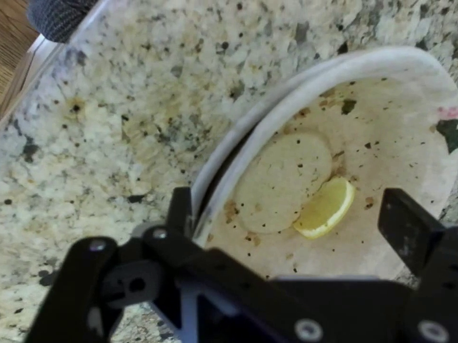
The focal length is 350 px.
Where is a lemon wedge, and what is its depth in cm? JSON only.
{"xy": [325, 206], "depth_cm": 27.4}
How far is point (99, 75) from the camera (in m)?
0.19
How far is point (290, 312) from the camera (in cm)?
7.3
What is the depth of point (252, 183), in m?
0.25
